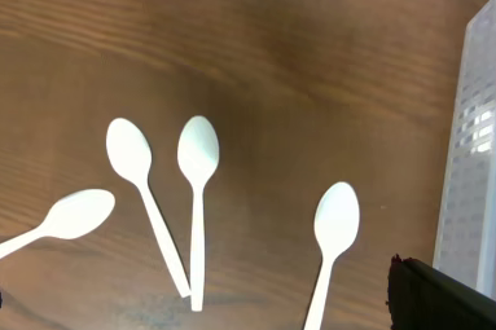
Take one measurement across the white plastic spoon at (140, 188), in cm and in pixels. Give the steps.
Actual size ≈ 14.1 cm
Edge pixels: (117, 118), (167, 267)
Size in pixels = √((167 - 117)² + (267 - 118)²) = 157 px
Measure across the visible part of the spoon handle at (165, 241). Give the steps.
Actual size ≈ 10.0 cm
Edge pixels: (144, 185), (186, 295)
Size in pixels = √((186 - 144)² + (295 - 185)²) = 118 px
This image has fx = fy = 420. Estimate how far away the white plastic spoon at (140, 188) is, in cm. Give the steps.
Depth = focal length · actual size / size in pixels = 420 · 14.1 / 157 = 37.7 cm
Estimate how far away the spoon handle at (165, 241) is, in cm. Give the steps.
Depth = focal length · actual size / size in pixels = 420 · 10.0 / 118 = 35.6 cm
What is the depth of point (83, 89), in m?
0.40
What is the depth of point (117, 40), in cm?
41.7
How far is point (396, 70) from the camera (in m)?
0.40
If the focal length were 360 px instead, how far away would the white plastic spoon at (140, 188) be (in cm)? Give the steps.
Depth = focal length · actual size / size in pixels = 360 · 14.1 / 157 = 32.3 cm
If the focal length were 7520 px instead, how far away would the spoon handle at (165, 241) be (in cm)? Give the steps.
Depth = focal length · actual size / size in pixels = 7520 · 10.0 / 118 = 637.3 cm
